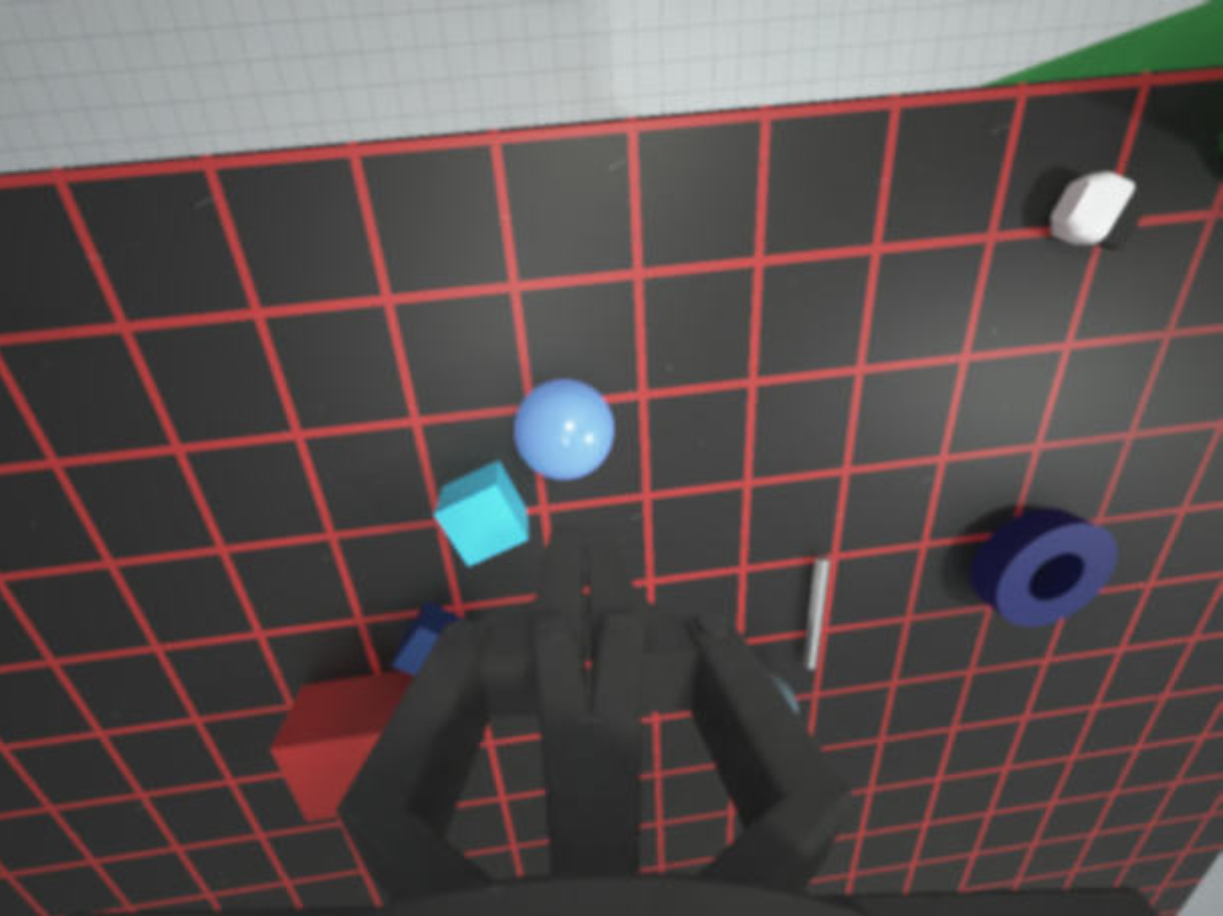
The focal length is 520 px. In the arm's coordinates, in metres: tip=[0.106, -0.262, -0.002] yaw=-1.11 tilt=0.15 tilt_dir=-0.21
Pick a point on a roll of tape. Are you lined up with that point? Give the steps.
Roll of tape: at (1056, 580)
Where the gripper would land: (558, 427)
Gap right in the picture ≈ 0.289 m
Gap up in the picture ≈ -0.121 m
Picture right, in the arm's axes = (cos(yaw), sin(yaw)) = (cos(-1.11), sin(-1.11)) = (0.445, -0.896)
Picture up, in the arm's axes = (-sin(yaw), cos(yaw)) = (0.896, 0.445)
Move = gap right · picture right + gap up · picture up = 0.289 · (0.445, -0.896) + (-0.121) · (0.896, 0.445) = (0.020, -0.313) m
New position = tip + move = (0.106, -0.262) + (0.020, -0.313) = (0.126, -0.575) m
Length of the move = √(0.020² + (-0.313)²) = 0.314 m
Lined up (within 0.02 m)? 0.314 ≥ 0.02, so no
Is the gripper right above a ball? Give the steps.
Ball: at (564, 428)
Where the gripper would land: (558, 427)
Gap right in the picture ≈ 0.002 m
Gap up in the picture ≈ -0.001 m
Picture right, in the arm's axes = (cos(yaw), sin(yaw)) = (cos(-1.11), sin(-1.11)) = (0.445, -0.896)
Picture up, in the arm's axes = (-sin(yaw), cos(yaw)) = (0.896, 0.445)
Move = gap right · picture right + gap up · picture up = 0.002 · (0.445, -0.896) + (-0.001) · (0.896, 0.445) = (0.000, -0.002) m
New position = tip + move = (0.106, -0.262) + (0.000, -0.002) = (0.106, -0.264) m
Length of the move = √(0.000² + (-0.002)²) = 0.002 m
Lined up (within 0.02 m)? 0.002 < 0.02, so yes
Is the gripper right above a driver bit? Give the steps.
Driver bit: at (816, 610)
Where the gripper would land: (558, 427)
Gap right in the picture ≈ 0.146 m
Gap up in the picture ≈ -0.131 m
Picture right, in the arm's axes = (cos(yaw), sin(yaw)) = (cos(-1.11), sin(-1.11)) = (0.445, -0.896)
Picture up, in the arm's axes = (-sin(yaw), cos(yaw)) = (0.896, 0.445)
Move = gap right · picture right + gap up · picture up = 0.146 · (0.445, -0.896) + (-0.131) · (0.896, 0.445) = (-0.052, -0.189) m
New position = tip + move = (0.106, -0.262) + (-0.052, -0.189) = (0.054, -0.451) m
Length of the move = √((-0.052)² + (-0.189)²) = 0.196 m
Lined up (within 0.02 m)? 0.196 ≥ 0.02, so no
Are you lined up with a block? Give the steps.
Block: at (422, 636)
Where the gripper would land: (558, 427)
Gap right in the picture ≈ -0.073 m
Gap up in the picture ≈ -0.112 m
Picture right, in the arm's axes = (cos(yaw), sin(yaw)) = (cos(-1.11), sin(-1.11)) = (0.445, -0.896)
Picture up, in the arm's axes = (-sin(yaw), cos(yaw)) = (0.896, 0.445)
Move = gap right · picture right + gap up · picture up = -0.073 · (0.445, -0.896) + (-0.112) · (0.896, 0.445) = (-0.133, 0.016) m
New position = tip + move = (0.106, -0.262) + (-0.133, 0.016) = (-0.027, -0.246) m
Length of the move = √((-0.133)² + 0.016²) = 0.134 m
Lined up (within 0.02 m)? 0.134 ≥ 0.02, so no
